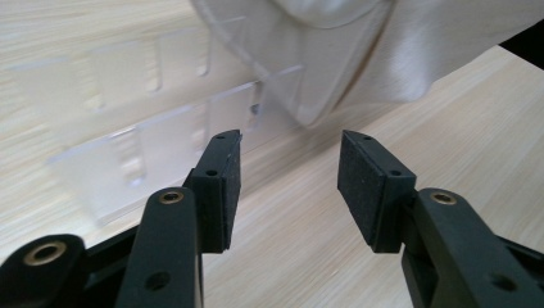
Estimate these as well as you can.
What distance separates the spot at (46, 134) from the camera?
I'd say 7.7 in.
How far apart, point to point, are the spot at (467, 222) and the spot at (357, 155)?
It's about 1.6 in.
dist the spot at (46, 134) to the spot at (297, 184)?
Approximately 7.1 in.
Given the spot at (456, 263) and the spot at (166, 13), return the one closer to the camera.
The spot at (456, 263) is the nearer one.
